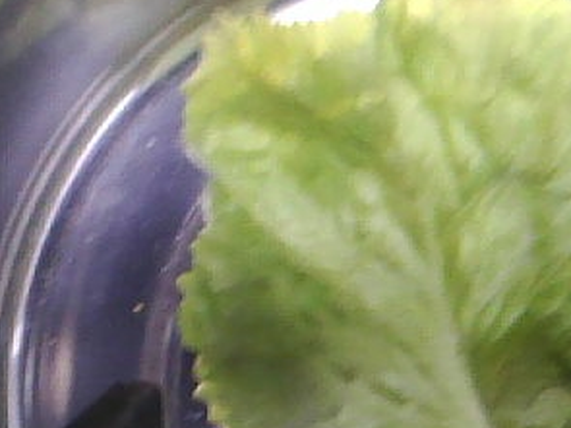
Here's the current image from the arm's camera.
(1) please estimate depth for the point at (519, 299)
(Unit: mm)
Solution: Approx. 193 mm
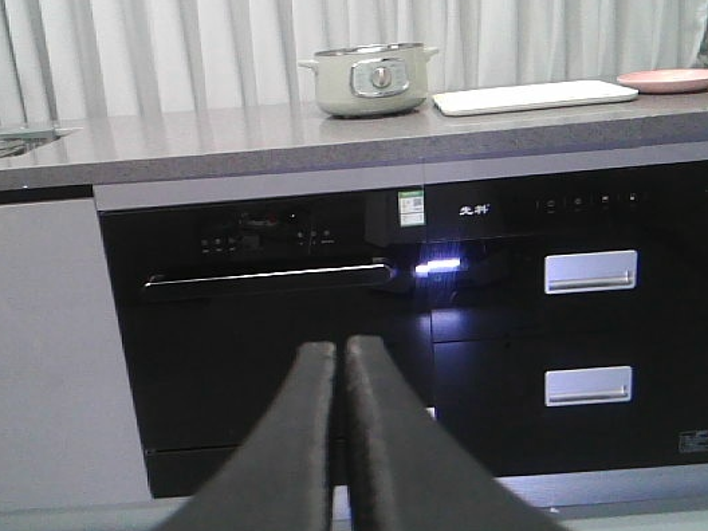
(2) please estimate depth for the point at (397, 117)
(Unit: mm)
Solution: Approx. 1329 mm
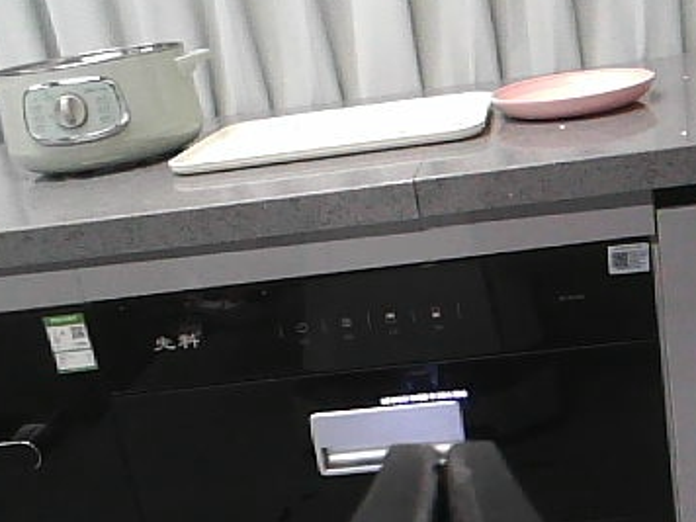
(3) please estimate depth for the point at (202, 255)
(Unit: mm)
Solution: Approx. 1005 mm
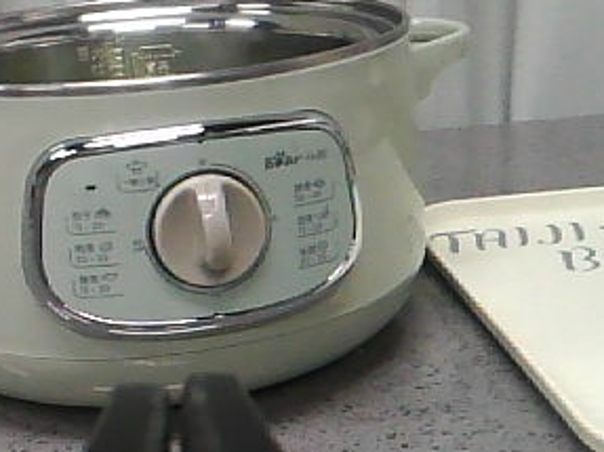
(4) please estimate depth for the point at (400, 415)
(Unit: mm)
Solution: Approx. 402 mm
